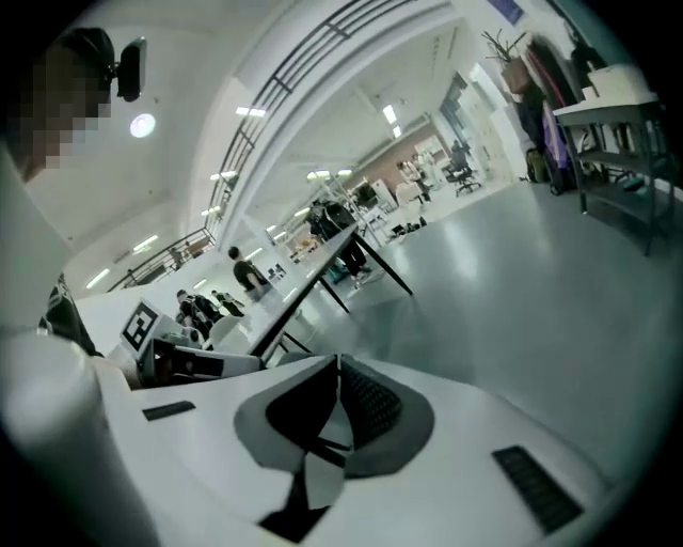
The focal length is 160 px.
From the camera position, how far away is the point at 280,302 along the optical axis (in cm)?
48.1

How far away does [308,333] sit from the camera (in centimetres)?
182.6

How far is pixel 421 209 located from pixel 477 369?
175.38 inches

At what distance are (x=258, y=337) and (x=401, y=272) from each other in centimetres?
152.3

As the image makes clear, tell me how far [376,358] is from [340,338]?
477 mm

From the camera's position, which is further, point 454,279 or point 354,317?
point 354,317

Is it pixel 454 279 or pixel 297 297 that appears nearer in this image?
pixel 297 297

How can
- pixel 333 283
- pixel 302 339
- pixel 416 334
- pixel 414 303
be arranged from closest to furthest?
pixel 416 334, pixel 414 303, pixel 302 339, pixel 333 283

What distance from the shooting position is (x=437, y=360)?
695 mm

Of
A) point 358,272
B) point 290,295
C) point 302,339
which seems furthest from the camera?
point 358,272

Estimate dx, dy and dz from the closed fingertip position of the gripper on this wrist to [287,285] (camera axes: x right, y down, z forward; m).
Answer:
(-0.219, -0.018, 0.564)

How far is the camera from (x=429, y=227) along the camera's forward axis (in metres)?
2.102

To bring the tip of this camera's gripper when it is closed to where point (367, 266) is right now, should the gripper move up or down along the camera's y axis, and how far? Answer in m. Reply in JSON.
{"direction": "up", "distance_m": 0.217}

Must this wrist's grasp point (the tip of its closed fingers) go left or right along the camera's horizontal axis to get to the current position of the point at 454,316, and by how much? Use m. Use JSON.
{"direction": "right", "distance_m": 0.680}

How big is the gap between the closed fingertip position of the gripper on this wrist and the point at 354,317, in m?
1.452

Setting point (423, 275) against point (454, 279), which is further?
point (423, 275)

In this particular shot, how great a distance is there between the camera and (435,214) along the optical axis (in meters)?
3.121

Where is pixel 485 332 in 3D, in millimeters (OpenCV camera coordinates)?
(719, 275, 621)

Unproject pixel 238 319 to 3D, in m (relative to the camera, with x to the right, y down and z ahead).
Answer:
(-0.871, 0.362, 1.225)

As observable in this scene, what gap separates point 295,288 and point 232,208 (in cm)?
396.8

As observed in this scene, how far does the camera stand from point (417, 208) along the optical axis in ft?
14.029

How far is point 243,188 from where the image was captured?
281.9 cm

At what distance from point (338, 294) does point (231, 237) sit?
3.797m

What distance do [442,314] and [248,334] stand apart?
102.6 cm

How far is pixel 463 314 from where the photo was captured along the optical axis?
792 mm

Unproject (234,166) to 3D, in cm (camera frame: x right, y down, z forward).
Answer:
(-242.3, -254.4, 285.7)

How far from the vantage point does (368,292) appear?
1.746m
